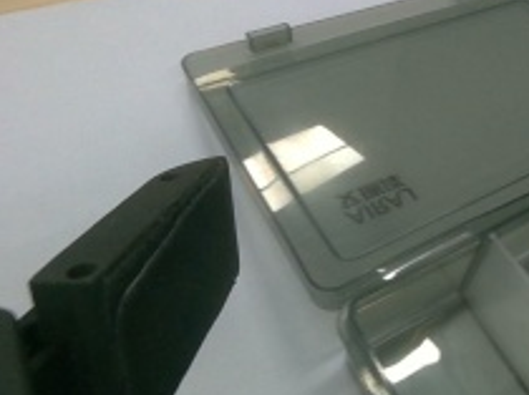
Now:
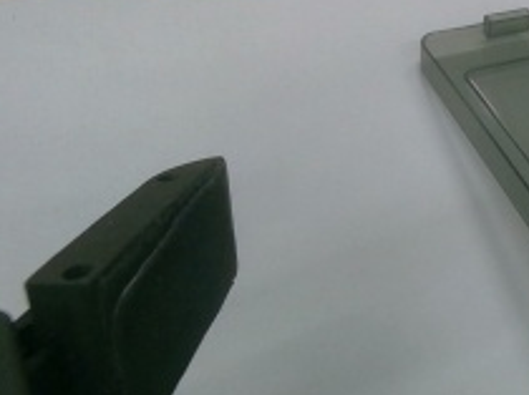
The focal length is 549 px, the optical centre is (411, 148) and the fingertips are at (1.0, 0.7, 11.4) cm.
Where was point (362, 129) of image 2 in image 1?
[126, 144]
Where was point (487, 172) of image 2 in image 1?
[237, 166]
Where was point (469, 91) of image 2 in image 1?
[228, 101]
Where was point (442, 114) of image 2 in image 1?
[202, 123]
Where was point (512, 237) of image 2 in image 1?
[247, 218]
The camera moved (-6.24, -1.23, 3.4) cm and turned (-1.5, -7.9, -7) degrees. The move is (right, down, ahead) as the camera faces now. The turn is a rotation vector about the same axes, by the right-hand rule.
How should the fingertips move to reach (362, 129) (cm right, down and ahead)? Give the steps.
Same point in image 1: (126, 144)
Lens distortion: small
Corrected for the turn = (126, 144) rotated by (1.5, 7.9, 7) degrees = (219, 102)
Shift in x = 219 - 362 = -143 px
Pixels from centre = 219 - 411 = -192 px
Depth = (focal length × move right - pixels from centre × move ahead) / shift = (549 × (-6.24) - (-192) × 3.4) / (-143) = (-3425.76 - (-652.8)) / (-143) = -2772.96 / (-143) = 19.4 cm
Right of the camera = (x - centre x) × depth / focal length = (362 - 411) × 19.4 / 549 = -1.7 cm
Down from the camera = (y - centre y) × depth / focal length = (129 - 148) × 19.4 / 549 = -0.7 cm
From the fingertips = (right, down, depth) - fingertips = (-1.7, -0.7, 19.4) - (1.0, 0.7, 11.4) = (-2.7, -1.4, 8.0) cm
Is that point where the fingertips would close? no
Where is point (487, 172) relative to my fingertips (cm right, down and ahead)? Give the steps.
Same point in image 1: (237, 166)
Lens distortion: small
Corrected for the turn = (237, 166) rotated by (1.5, 7.9, 7) degrees = (317, 135)
Shift in x = 317 - 487 = -170 px
Pixels from centre = 317 - 411 = -94 px
Depth = (focal length × move right - pixels from centre × move ahead) / shift = (549 × (-6.24) - (-94) × 3.4) / (-170) = (-3425.76 - (-319.6)) / (-170) = -3106.16 / (-170) = 18.3 cm
Right of the camera = (x - centre x) × depth / focal length = (487 - 411) × 18.3 / 549 = 2.5 cm
Down from the camera = (y - centre y) × depth / focal length = (172 - 148) × 18.3 / 549 = 0.8 cm
From the fingertips = (right, down, depth) - fingertips = (2.5, 0.8, 18.3) - (1.0, 0.7, 11.4) = (1.5, 0.1, 6.9) cm
Is that point where the fingertips would close? no
